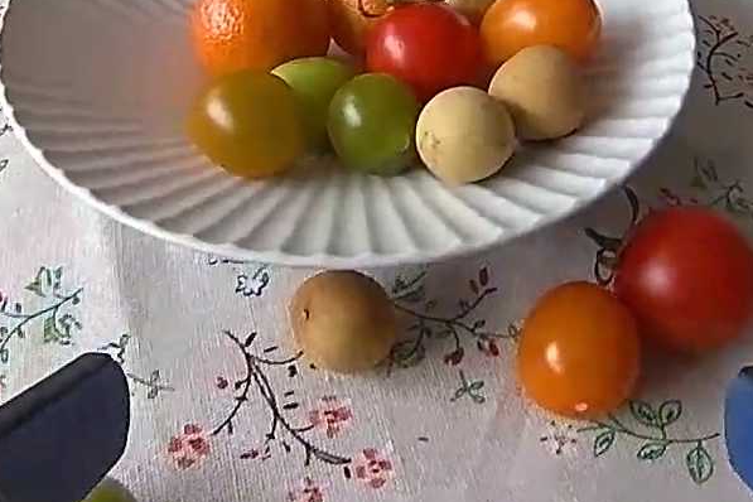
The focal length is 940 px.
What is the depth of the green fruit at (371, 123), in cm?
24.7
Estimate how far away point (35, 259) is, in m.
0.249
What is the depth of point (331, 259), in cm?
20.1
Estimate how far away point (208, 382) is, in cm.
22.5
